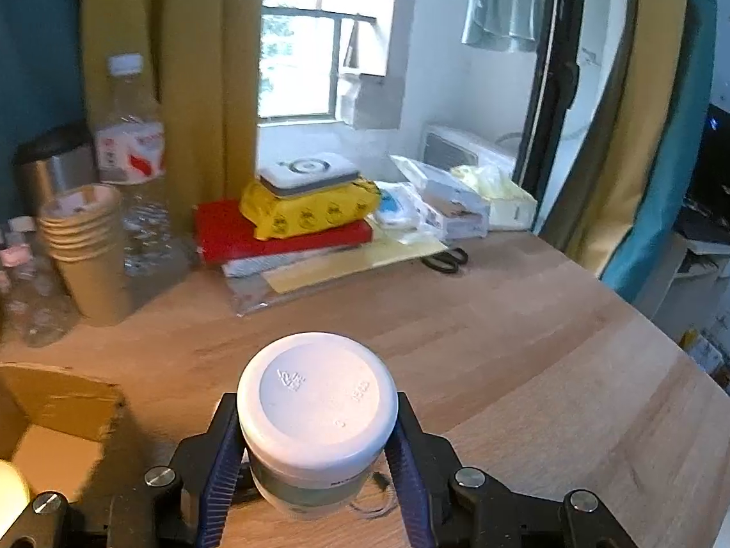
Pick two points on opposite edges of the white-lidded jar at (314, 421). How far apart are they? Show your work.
True size ≈ 4.1 cm
Edge pixels: (245, 441), (398, 398)
Size in the image = √((398 - 245)² + (441 - 398)²) = 159 px
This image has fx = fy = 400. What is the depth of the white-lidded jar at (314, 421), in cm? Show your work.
Depth = focal length · true size / size in the image = 400 · 4.1 / 159 = 10.3 cm
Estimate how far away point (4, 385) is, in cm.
20.7
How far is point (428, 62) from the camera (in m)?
1.98
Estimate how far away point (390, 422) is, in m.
0.10
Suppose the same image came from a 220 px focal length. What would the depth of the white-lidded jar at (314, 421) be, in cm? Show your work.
Depth = focal length · true size / size in the image = 220 · 4.1 / 159 = 5.7 cm
